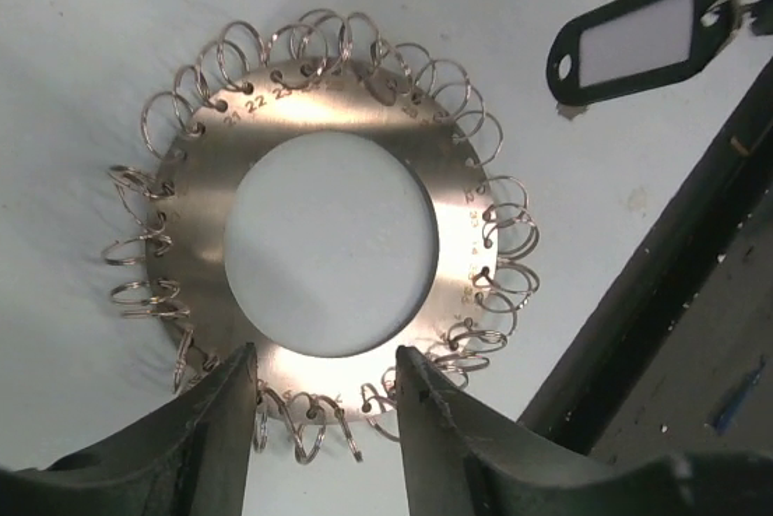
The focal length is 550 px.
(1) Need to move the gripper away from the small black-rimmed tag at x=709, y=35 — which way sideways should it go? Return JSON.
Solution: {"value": "left"}
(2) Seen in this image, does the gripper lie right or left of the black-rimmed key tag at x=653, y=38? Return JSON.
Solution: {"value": "left"}
